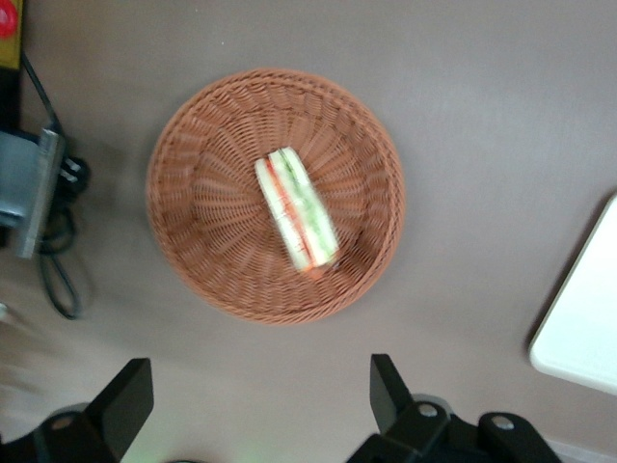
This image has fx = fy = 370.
(1) What distance is there between the point at x=342, y=236 and the point at x=17, y=68? (Unit: cm) Round it. Leave out the unit.
Solution: 43
(2) What distance is there between the point at x=540, y=166 and the point at x=294, y=16? (Unit: cm) Round it. Leave out the unit.
Solution: 34
(3) What distance is there between the point at x=403, y=233 and the point at x=193, y=420? (Unit: cm) Round it. Leave out the unit.
Solution: 43
(4) At what distance from the camera does the point at x=403, y=233 appear? (Unit: cm) Round it. Leave out the unit.
Solution: 48
